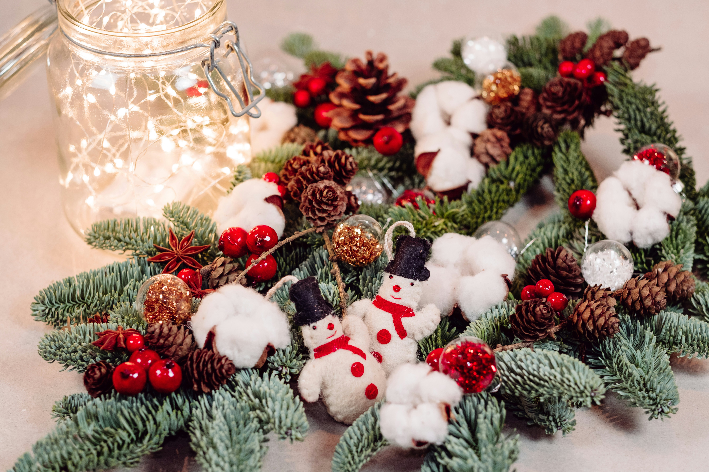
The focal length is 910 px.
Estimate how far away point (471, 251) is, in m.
0.553
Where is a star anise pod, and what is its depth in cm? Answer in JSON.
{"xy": [178, 253], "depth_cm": 55.0}
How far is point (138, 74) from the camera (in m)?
0.558
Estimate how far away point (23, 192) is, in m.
0.700
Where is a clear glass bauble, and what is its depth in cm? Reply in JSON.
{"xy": [470, 364], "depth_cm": 46.9}
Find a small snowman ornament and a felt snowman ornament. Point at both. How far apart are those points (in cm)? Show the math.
Small snowman ornament: pixel (399, 306), depth ≈ 51.3 cm
Felt snowman ornament: pixel (335, 356), depth ≈ 49.3 cm
Gap in the image plane ≈ 4.4 cm
Depth gap = 51.3 - 49.3 = 2.0 cm
Distance = √(gap in the image plane² + depth gap²) = √(4.4² + 2.0²) = 4.8 cm
